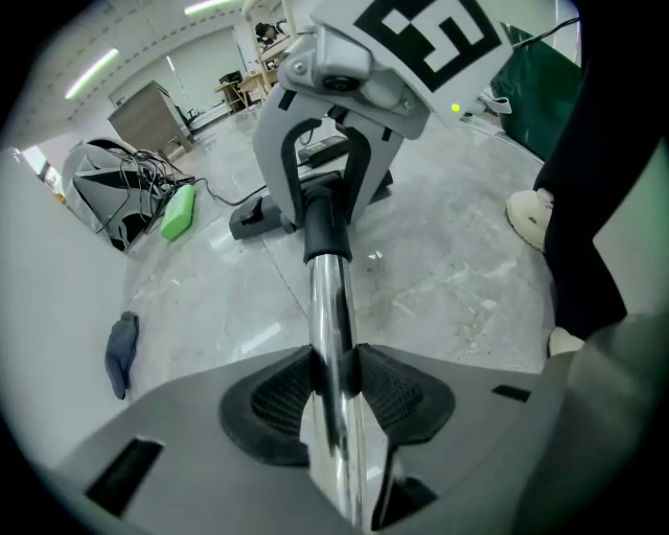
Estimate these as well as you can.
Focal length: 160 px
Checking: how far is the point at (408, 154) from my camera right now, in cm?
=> Somewhere near 29.5 centimetres.
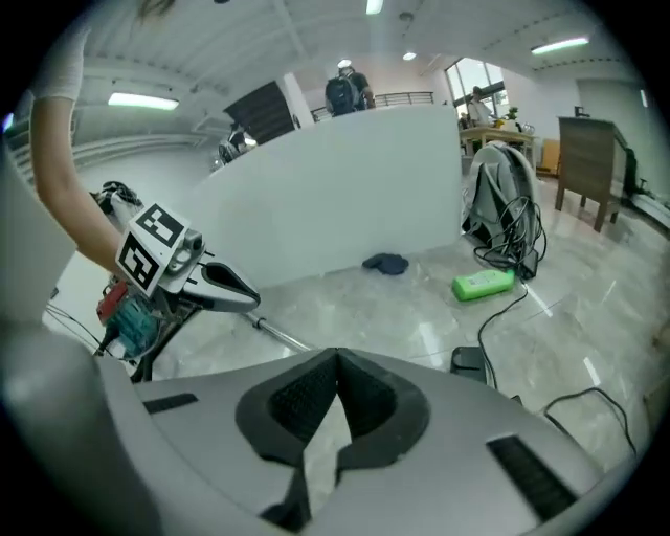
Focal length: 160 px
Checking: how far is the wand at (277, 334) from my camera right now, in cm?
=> Somewhere near 48.9 centimetres.
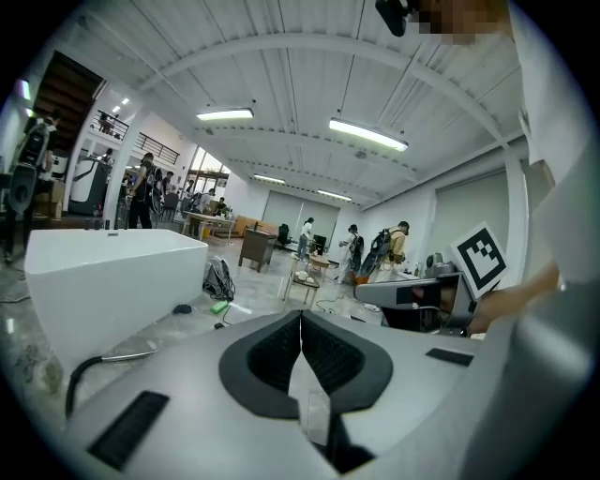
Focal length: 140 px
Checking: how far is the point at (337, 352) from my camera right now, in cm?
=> Somewhere near 6.6 centimetres.
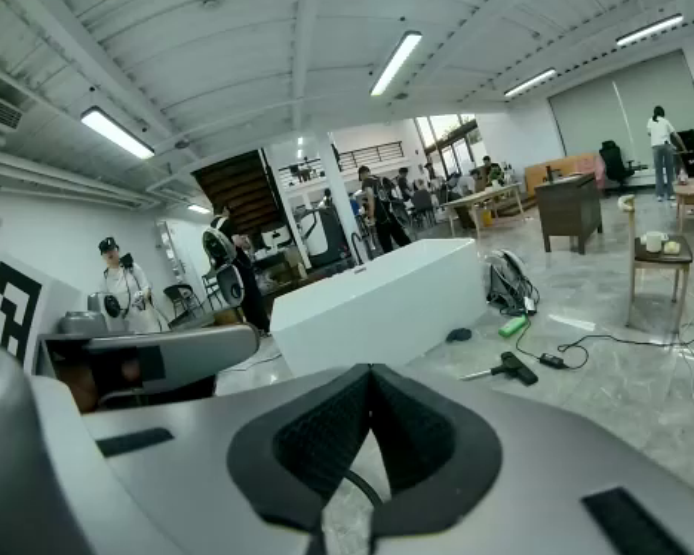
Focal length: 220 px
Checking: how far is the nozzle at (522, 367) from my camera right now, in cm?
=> Somewhere near 92.3 centimetres.
